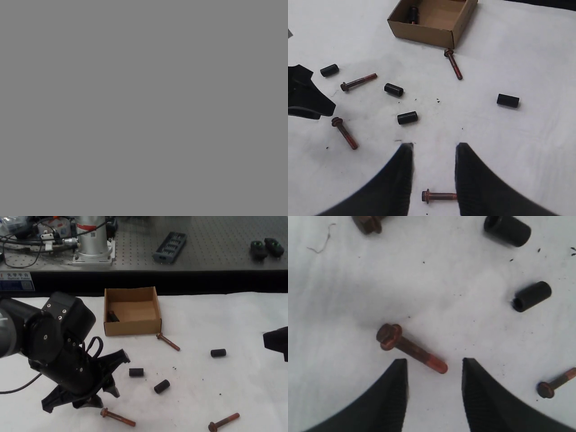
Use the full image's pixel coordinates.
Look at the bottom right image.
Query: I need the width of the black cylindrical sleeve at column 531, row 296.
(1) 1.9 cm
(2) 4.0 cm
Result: (1) 1.9 cm
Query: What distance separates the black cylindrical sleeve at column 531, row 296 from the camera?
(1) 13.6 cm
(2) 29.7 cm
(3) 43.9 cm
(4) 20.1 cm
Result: (4) 20.1 cm
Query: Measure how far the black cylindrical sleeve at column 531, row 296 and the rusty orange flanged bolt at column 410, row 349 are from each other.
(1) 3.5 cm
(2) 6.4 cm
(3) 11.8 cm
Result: (3) 11.8 cm
